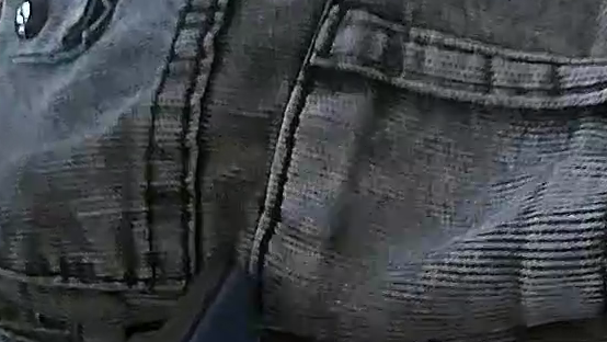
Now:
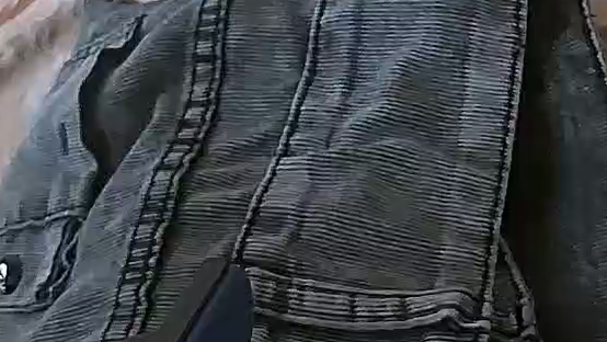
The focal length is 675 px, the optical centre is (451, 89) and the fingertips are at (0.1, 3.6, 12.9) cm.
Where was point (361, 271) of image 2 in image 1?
[499, 25]
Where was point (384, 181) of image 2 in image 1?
out of view
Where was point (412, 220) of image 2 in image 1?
out of view
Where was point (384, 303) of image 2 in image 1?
[529, 70]
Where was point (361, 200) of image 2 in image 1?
out of view
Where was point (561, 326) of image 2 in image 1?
out of view
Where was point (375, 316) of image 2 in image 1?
[517, 87]
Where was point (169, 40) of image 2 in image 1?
out of view
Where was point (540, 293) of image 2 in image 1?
out of view
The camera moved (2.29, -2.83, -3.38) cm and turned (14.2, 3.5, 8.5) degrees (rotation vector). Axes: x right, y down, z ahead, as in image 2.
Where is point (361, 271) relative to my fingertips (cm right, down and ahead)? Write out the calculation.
Match in image 1: (499, 25)
Lens distortion: small
With the camera's turn undone = (499, 25) rotated by (-14.2, -3.5, -8.5) degrees = (460, 189)
Disparity in x = 460 - 361 = 99 px
Pixels from centre = 460 - 451 = 9 px
Depth = (focal length × move right - pixels from centre × move ahead) / disparity = (675 × 2.29 - 9 × (-3.38)) / 99 = (1545.75 - (-30.42)) / 99 = 1576.17 / 99 = 15.9 cm
Right of the camera ≈ -2.2 cm
Down from the camera ≈ 4.5 cm
From the fingertips = (right, down, depth) - fingertips = (-2.2, 4.5, 15.9) - (0.1, 3.6, 12.9) = (-2.3, 0.9, 3.0) cm
Would the fingertips close on that exact spot? no
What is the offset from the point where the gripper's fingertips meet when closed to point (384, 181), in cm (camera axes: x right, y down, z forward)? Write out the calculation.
Match in image 1: out of view, so can't triangulate
Depth by eye ≈ 17.9 cm
Right of the camera = (x - centre x) × depth / focal length = (384 - 451) × 17.9 / 675 = -1.8 cm
Down from the camera = (y - centre y) × depth / focal length = (181 - 89) × 17.9 / 675 = 2.4 cm
From the fingertips = (right, down, depth) - fingertips = (-1.8, 2.4, 17.9) - (0.1, 3.6, 12.9) = (-1.9, -1.2, 5.0) cm
Would the fingertips close on that exact spot? no
